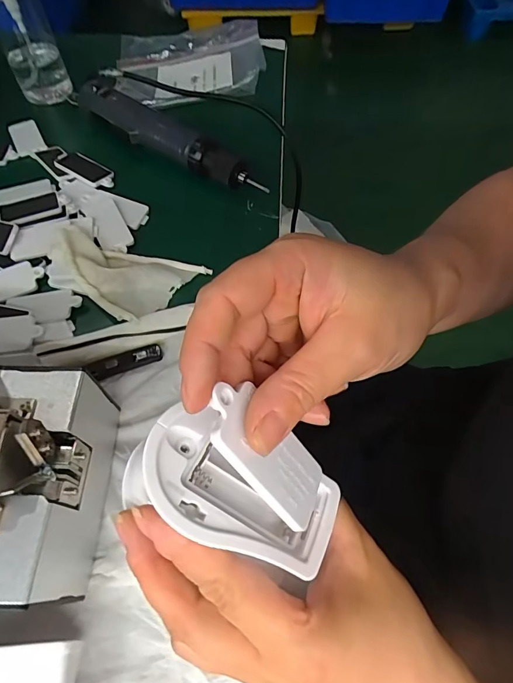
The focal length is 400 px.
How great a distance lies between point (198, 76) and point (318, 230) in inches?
16.11

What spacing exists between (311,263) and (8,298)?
32.4 centimetres

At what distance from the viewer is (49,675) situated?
0.704ft

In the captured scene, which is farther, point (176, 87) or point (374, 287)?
point (176, 87)

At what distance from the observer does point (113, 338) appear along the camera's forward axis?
339mm

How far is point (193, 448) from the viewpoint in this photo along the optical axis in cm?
18.3

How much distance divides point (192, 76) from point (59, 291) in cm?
34.7

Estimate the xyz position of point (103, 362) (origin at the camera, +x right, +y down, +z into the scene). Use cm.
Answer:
(-12.6, 1.8, 33.1)

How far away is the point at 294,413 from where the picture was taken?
0.515 ft

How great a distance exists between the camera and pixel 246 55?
0.522 metres

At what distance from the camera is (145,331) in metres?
0.343

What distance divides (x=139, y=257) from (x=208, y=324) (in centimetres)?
25.9

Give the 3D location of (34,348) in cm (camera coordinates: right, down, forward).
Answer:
(-18.6, 0.6, 33.6)

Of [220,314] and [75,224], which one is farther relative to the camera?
[75,224]

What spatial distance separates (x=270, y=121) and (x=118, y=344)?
327 millimetres

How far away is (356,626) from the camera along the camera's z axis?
164mm

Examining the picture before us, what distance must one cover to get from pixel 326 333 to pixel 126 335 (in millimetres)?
225

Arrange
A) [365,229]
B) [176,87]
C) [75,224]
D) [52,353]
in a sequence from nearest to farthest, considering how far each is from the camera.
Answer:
[52,353] → [75,224] → [176,87] → [365,229]

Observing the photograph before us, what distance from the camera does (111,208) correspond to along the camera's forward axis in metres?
0.411

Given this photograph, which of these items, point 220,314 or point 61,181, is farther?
point 61,181

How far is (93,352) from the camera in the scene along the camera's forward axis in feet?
1.093

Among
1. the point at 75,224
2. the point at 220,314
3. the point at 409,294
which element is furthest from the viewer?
the point at 75,224

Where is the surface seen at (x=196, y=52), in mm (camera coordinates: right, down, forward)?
(-81, -393, 547)
